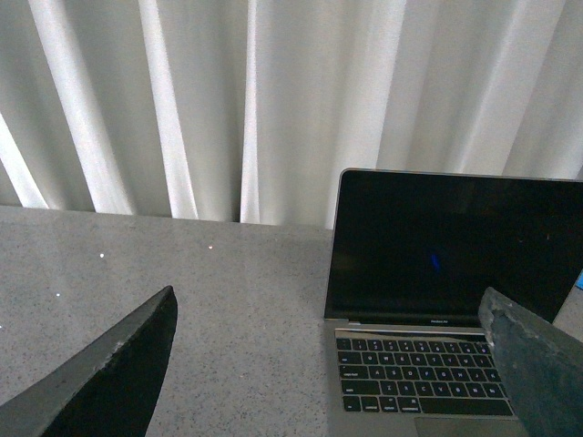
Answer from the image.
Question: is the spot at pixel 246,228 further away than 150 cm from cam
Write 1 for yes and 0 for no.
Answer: 0

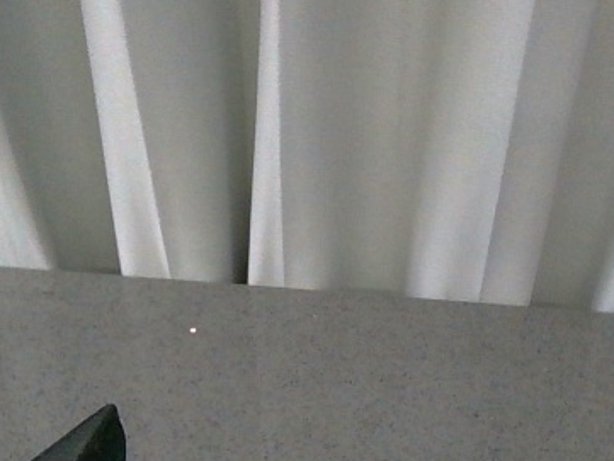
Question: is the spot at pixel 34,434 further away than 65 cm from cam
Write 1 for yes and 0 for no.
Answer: 0

